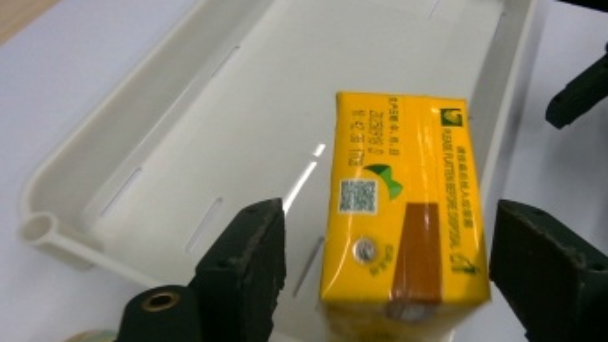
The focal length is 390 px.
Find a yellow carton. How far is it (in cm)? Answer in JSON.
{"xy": [404, 271], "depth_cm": 9.1}
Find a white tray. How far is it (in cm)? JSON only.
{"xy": [205, 139], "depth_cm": 24.1}
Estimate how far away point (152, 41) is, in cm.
28.5
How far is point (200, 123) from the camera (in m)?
0.247
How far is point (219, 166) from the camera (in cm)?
23.1
